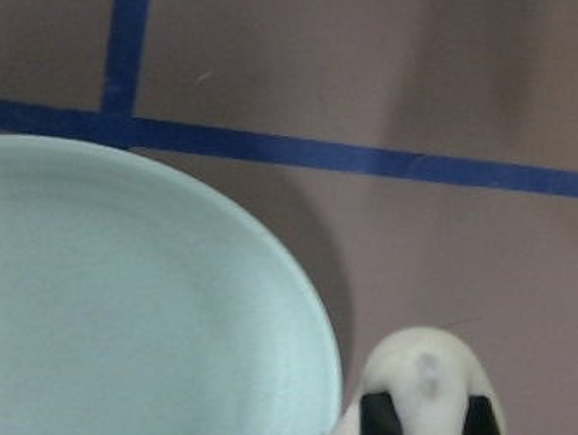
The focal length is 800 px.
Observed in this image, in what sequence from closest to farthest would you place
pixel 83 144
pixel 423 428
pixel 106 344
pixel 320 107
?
1. pixel 423 428
2. pixel 83 144
3. pixel 320 107
4. pixel 106 344

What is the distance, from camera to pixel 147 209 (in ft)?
0.847

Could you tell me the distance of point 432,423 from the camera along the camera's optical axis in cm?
14.8

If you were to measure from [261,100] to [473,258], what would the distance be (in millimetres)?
100

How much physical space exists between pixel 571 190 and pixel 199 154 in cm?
13.4

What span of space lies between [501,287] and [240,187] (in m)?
0.107

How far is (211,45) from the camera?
0.244m

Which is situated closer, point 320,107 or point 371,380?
point 371,380

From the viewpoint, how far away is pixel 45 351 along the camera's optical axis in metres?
0.280

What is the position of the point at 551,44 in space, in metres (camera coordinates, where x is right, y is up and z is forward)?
(0.087, 0.058, 0.257)

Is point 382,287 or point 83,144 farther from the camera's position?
point 382,287

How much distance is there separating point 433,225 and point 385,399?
5.22 inches

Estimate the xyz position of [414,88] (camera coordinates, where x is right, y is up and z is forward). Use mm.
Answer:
(41, 42, 258)

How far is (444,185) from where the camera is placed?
0.275m

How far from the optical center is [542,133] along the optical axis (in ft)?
0.890

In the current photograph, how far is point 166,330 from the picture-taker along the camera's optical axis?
283 mm

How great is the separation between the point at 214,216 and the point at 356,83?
62 mm

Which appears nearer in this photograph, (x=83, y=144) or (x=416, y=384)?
(x=416, y=384)

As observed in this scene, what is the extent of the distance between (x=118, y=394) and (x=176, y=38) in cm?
12.8

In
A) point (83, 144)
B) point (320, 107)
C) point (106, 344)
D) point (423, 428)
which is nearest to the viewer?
point (423, 428)

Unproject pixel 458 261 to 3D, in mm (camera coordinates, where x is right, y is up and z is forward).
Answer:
(62, -16, 290)

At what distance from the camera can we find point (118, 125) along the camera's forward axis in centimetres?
25.1

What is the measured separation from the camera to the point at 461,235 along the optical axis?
11.23 inches
